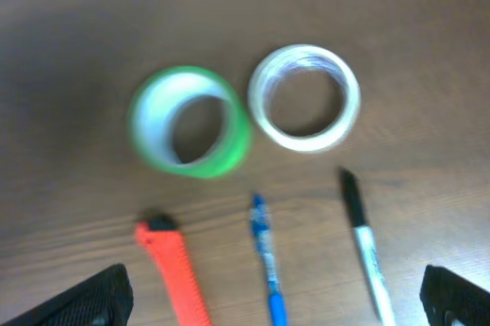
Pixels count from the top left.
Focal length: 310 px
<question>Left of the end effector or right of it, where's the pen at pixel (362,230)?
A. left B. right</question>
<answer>B</answer>
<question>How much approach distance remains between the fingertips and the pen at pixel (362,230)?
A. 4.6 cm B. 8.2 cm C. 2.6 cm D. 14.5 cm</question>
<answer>D</answer>
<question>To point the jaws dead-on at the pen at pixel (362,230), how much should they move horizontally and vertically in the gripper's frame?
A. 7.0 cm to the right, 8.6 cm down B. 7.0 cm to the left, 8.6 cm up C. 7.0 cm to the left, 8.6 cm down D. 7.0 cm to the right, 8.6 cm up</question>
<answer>A</answer>
